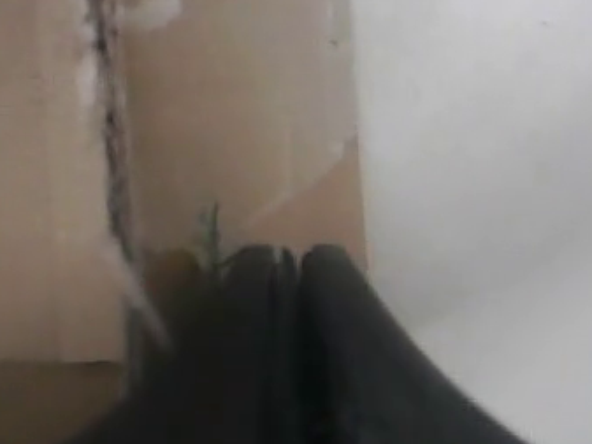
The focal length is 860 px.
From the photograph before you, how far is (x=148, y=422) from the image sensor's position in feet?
0.246

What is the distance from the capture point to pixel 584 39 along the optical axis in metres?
0.252

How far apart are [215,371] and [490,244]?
7.83 inches

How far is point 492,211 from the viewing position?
0.269m

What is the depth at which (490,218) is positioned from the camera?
0.885ft

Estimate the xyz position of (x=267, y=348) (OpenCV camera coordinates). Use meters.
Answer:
(-0.003, 0.013, 0.090)

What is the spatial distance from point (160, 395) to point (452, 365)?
0.213 metres

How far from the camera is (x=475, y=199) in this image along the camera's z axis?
0.270m

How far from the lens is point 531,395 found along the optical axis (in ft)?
0.911

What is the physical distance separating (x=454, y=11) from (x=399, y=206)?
0.208 feet

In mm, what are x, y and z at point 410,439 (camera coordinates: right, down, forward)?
(9, 17, 72)

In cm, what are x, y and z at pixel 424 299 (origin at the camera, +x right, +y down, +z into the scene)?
(4.1, 2.4, 28.0)

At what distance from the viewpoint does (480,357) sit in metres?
0.279

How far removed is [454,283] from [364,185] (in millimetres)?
42

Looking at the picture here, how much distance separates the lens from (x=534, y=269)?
0.270 m

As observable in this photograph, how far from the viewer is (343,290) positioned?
102 mm

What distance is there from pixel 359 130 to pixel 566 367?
0.316 feet
